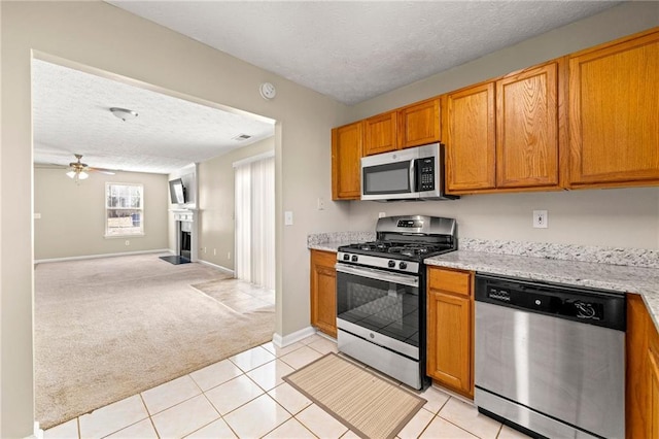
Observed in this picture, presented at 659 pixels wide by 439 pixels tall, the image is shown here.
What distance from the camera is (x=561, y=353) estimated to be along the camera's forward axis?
4.78 ft

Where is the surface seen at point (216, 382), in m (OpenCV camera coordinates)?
(-0.86, 1.24, 2.12)

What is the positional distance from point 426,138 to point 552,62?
2.91ft

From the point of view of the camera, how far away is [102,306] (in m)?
3.85

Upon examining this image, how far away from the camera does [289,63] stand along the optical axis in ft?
7.94

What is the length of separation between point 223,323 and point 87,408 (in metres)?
1.49

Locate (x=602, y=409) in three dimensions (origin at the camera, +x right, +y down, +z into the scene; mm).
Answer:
(1324, 920, 1351)

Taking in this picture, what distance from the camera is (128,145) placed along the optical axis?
5.27m

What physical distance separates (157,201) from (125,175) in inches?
42.8

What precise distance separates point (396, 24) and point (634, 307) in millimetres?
2072

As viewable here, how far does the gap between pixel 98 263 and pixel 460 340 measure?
27.8 feet

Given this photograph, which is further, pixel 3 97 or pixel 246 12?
pixel 246 12

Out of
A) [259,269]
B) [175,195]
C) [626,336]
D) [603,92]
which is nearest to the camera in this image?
[626,336]

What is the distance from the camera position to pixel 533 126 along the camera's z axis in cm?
184

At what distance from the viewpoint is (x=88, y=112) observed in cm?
357

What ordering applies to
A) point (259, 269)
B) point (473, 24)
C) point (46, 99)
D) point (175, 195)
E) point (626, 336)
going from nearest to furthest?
1. point (626, 336)
2. point (473, 24)
3. point (46, 99)
4. point (259, 269)
5. point (175, 195)

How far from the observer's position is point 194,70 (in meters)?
2.10

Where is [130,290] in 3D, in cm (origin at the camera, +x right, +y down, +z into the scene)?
(-334, 118, 468)

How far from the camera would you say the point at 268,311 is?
364cm

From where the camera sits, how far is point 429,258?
201cm

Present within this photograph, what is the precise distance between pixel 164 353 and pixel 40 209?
7.39 m

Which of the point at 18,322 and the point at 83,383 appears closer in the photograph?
the point at 18,322
